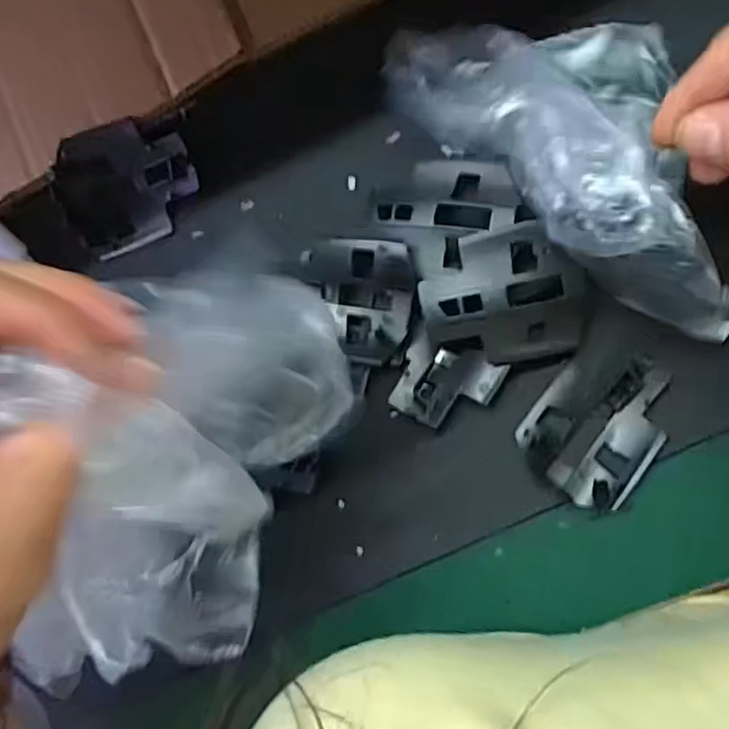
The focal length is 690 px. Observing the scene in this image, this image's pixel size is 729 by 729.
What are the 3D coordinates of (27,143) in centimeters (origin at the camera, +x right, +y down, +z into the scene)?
(-15.7, -10.3, 33.3)

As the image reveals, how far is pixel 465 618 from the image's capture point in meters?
0.311

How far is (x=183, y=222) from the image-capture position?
0.328 meters

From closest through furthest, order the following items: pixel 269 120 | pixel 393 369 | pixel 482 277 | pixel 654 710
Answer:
1. pixel 654 710
2. pixel 482 277
3. pixel 393 369
4. pixel 269 120

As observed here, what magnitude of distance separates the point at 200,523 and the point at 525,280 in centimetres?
15.1

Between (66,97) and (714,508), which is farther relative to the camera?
(66,97)

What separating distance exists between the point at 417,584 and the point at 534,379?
107 mm

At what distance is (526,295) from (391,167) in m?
0.085

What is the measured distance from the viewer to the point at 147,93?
0.316 m

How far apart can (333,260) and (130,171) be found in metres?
0.107

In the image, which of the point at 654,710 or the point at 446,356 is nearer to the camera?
the point at 654,710

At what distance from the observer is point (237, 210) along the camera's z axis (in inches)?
12.62

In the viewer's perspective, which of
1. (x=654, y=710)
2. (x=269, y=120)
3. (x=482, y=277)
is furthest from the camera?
(x=269, y=120)

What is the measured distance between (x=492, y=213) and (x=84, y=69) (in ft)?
0.656

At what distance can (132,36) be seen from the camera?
321mm

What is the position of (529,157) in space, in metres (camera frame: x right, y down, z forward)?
(0.059, -0.074, 0.247)

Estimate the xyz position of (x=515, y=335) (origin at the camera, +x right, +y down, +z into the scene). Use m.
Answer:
(0.062, -0.012, 0.280)

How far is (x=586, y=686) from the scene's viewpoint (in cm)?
20.2

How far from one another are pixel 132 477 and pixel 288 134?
0.248 metres

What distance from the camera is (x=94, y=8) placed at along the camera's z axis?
0.329 meters

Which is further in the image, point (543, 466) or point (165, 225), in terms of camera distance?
point (165, 225)

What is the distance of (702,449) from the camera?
0.958ft

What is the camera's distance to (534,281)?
27.2cm
